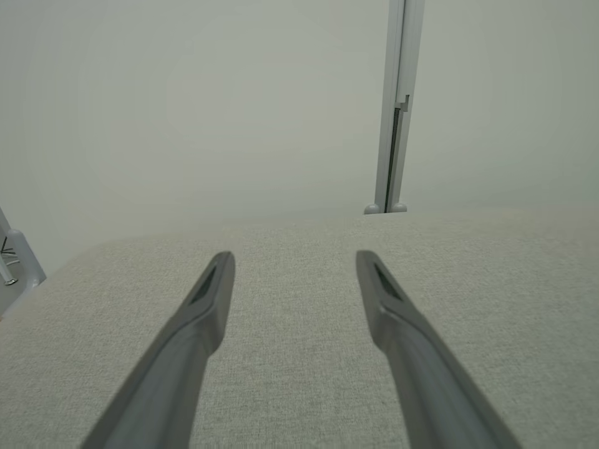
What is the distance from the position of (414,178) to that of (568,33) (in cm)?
44.7

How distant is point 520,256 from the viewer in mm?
339

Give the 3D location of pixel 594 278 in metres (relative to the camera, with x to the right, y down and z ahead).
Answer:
(0.304, 0.055, 0.297)

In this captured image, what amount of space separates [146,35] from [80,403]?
0.686 meters

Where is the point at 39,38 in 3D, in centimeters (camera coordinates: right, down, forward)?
(-53.7, -38.5, 62.1)

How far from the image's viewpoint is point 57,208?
2.592ft

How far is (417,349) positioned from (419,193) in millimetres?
813

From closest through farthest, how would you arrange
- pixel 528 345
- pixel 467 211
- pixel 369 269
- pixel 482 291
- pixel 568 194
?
pixel 369 269, pixel 528 345, pixel 482 291, pixel 467 211, pixel 568 194

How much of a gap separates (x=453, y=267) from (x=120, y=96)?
74.5 cm

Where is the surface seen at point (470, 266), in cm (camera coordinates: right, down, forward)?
(18.6, 4.6, 32.5)

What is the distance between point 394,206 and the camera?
0.833 m

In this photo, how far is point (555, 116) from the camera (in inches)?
28.67

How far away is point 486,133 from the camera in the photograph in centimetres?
74.5

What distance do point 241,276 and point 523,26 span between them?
0.793 metres

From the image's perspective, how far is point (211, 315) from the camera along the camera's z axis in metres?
0.078

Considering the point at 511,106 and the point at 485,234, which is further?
the point at 511,106

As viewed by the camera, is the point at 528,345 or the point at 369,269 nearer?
the point at 369,269

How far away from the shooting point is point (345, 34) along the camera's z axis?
0.649 m

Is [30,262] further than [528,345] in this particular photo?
Yes

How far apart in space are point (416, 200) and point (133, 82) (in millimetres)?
737

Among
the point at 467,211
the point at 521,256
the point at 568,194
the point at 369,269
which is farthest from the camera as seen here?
the point at 568,194

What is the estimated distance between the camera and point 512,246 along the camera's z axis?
360 millimetres

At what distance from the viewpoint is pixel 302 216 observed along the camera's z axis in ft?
2.667
